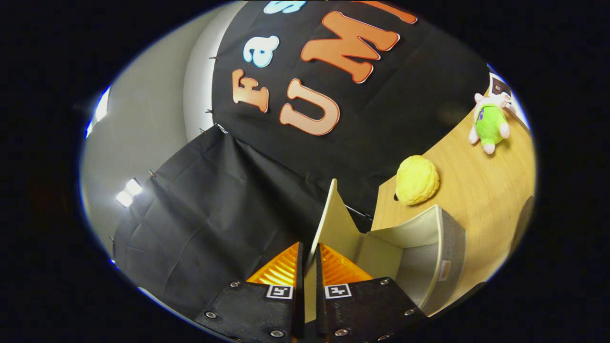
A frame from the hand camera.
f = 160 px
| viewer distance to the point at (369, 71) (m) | 0.43 |
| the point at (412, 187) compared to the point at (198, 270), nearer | point at (412, 187) |
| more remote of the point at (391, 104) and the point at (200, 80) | point at (200, 80) |
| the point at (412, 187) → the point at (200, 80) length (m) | 2.13 |
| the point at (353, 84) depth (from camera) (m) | 0.51 |
